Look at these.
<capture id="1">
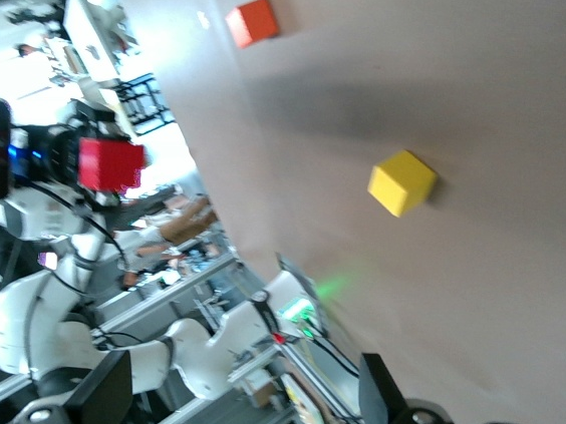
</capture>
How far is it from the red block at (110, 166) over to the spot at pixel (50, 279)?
36.4 cm
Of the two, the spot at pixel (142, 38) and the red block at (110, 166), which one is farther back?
the spot at pixel (142, 38)
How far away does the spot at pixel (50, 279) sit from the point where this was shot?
64.9 cm
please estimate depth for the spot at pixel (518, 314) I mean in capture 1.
43.4 cm
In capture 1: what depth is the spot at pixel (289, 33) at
55.4 cm
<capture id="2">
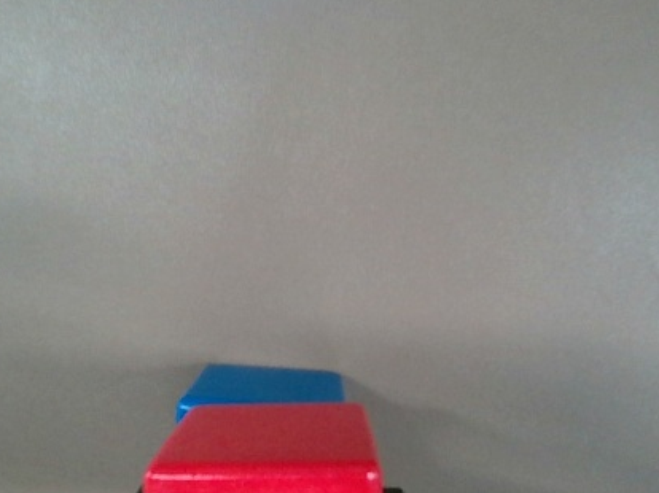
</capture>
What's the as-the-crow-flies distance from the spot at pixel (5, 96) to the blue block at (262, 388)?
13.6 cm
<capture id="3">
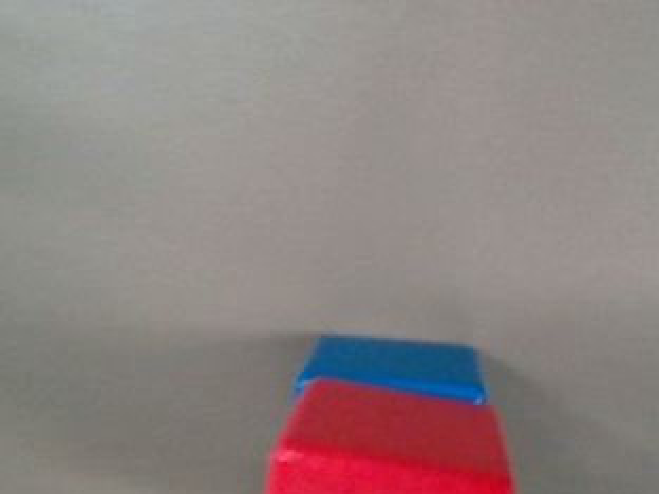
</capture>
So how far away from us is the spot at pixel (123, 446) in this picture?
27.2 cm
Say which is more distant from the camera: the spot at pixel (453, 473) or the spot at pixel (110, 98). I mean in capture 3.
the spot at pixel (110, 98)
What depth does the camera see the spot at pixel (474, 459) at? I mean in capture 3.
17.2 cm
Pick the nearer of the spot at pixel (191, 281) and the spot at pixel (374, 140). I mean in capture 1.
the spot at pixel (374, 140)
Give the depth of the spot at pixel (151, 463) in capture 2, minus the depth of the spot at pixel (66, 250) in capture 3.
-14.1 cm
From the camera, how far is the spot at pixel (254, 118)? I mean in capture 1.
80.9 cm
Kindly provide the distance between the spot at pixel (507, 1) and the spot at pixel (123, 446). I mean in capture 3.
18.6 cm
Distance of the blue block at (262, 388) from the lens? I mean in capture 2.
20.0 cm
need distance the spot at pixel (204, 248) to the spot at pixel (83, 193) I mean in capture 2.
4.7 cm
